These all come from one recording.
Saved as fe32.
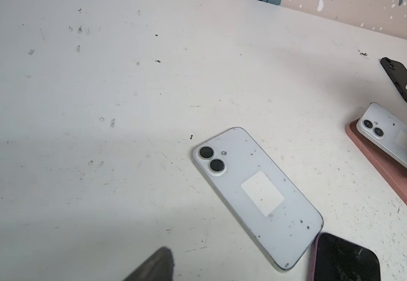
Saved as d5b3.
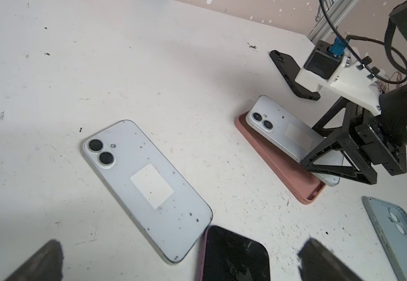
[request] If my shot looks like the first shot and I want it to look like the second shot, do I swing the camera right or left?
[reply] right
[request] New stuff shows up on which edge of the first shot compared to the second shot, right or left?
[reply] left
